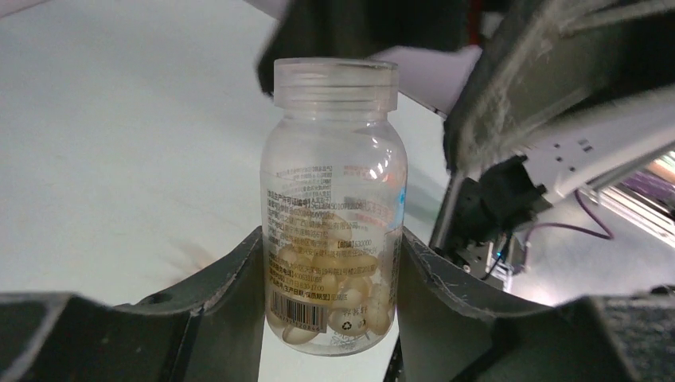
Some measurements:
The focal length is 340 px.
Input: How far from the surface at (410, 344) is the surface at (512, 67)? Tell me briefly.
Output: Roughly 95 millimeters in a straight line.
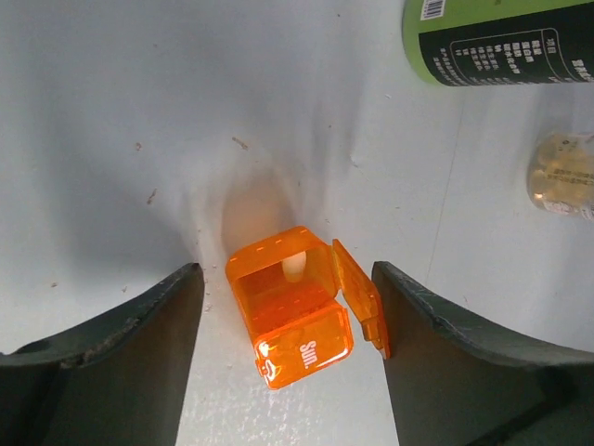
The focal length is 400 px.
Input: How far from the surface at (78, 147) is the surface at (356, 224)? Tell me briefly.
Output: Roughly 118 millimeters in a straight line.
